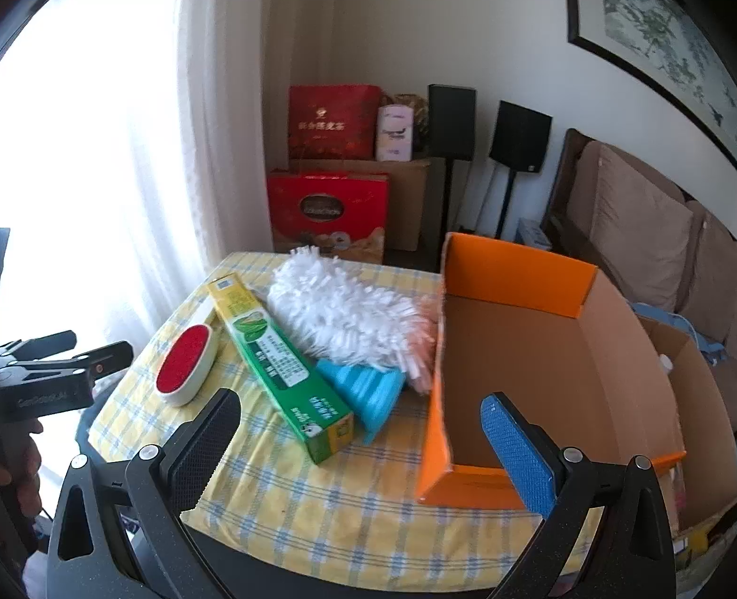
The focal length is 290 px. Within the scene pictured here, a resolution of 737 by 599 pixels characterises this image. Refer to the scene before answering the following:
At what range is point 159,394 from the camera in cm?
22.7

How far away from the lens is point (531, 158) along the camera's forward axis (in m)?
0.903

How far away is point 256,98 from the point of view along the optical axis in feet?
1.631

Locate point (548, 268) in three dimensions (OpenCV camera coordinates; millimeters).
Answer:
(236, -42, 328)

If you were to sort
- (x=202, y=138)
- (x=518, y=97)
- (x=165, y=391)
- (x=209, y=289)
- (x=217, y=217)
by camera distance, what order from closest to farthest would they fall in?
1. (x=165, y=391)
2. (x=209, y=289)
3. (x=202, y=138)
4. (x=217, y=217)
5. (x=518, y=97)

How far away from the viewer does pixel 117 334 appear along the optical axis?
0.397m

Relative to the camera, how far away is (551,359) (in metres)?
0.302

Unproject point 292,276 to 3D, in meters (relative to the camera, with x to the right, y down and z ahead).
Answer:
(-0.077, -0.023, 0.288)

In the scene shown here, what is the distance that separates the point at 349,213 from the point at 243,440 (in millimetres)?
684

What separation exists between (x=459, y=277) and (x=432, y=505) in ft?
0.914

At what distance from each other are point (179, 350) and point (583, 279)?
1.702ft

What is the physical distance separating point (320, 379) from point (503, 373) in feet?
0.652

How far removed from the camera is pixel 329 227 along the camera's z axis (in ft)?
2.716

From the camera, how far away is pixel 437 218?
110.2cm

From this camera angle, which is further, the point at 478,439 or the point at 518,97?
the point at 518,97

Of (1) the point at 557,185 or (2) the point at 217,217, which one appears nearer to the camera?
(2) the point at 217,217

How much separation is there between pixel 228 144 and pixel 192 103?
135 mm

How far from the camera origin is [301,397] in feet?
0.672

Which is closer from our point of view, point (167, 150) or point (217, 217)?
point (167, 150)

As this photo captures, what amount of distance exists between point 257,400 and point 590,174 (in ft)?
4.033

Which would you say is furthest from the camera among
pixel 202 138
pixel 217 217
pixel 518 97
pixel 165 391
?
pixel 518 97

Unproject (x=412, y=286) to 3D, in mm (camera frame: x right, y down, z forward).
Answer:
(63, -19, 416)

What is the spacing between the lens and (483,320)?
35.5 cm
